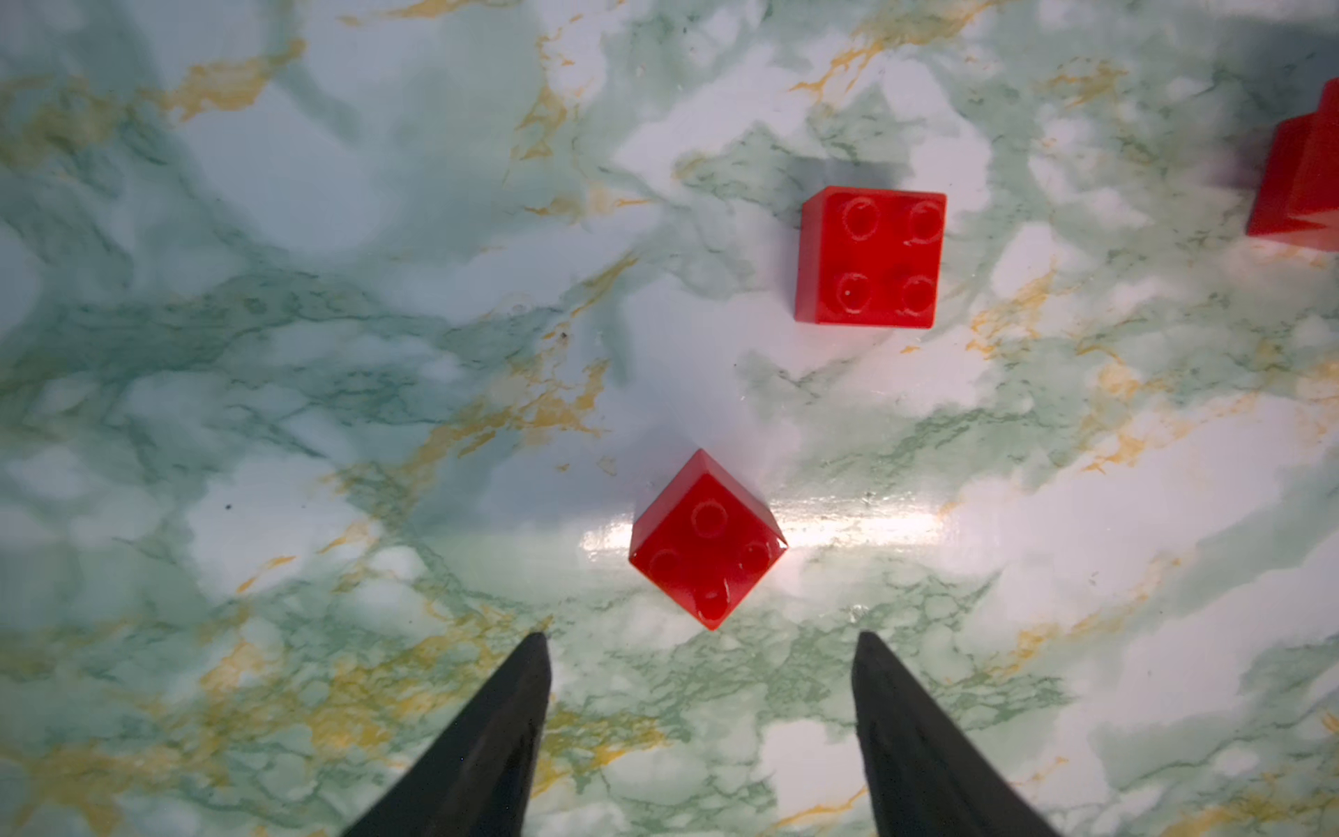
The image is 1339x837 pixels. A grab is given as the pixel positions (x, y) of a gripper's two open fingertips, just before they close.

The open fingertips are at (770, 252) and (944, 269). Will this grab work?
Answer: Yes

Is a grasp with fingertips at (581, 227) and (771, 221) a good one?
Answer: No

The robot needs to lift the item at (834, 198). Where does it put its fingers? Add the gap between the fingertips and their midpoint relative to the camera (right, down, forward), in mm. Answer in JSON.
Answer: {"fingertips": [[761, 259], [952, 264]], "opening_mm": 55, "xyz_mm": [46, -34, 130]}

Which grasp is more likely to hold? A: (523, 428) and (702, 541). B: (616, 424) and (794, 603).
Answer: B

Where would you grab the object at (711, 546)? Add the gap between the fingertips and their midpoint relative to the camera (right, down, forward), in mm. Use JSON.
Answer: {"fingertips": [[634, 465], [766, 582]], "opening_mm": 54, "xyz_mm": [3, 37, 139]}

